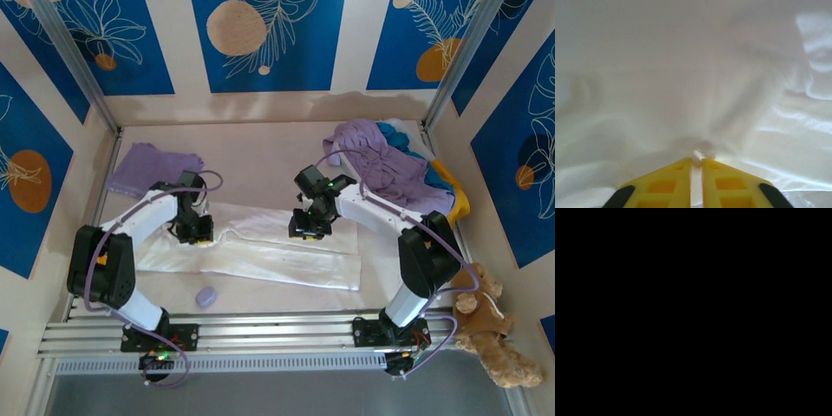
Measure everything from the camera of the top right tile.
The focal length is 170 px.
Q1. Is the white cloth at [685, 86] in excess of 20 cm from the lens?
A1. no

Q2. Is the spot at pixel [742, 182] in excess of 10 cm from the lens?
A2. no

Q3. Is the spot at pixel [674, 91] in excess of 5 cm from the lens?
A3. yes

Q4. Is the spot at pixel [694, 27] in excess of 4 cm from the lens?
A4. yes

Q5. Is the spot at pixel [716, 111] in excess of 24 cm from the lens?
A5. no

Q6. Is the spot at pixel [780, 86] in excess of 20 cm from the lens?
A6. no

